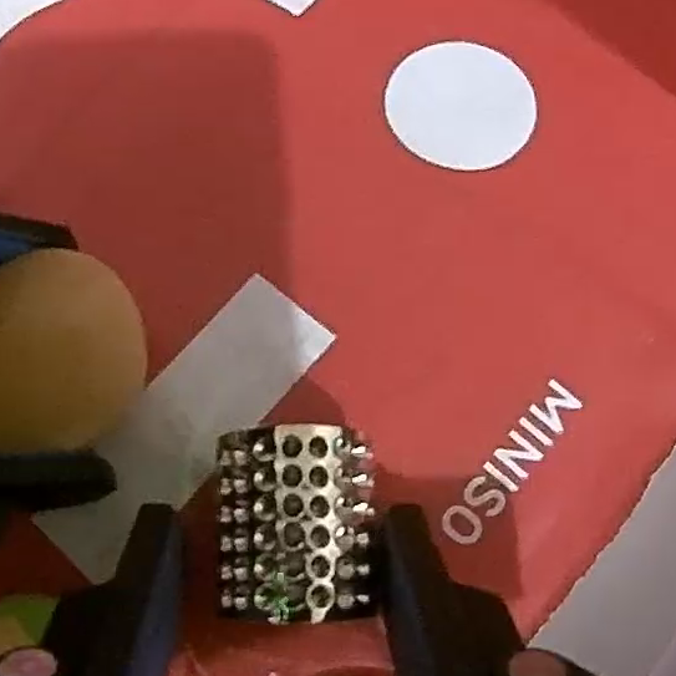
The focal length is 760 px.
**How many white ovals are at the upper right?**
One

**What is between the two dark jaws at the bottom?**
A studded metallic object

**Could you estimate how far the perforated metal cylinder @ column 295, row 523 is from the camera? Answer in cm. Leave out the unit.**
11.3

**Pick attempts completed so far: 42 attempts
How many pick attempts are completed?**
42 attempts

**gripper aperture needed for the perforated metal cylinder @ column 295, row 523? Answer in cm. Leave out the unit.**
2.4

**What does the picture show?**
A gripper's dark jaws are on either side of a studded, metallic-looking object over a red surface with white shapes and lettering, with a rounded orange-brown object at the left.

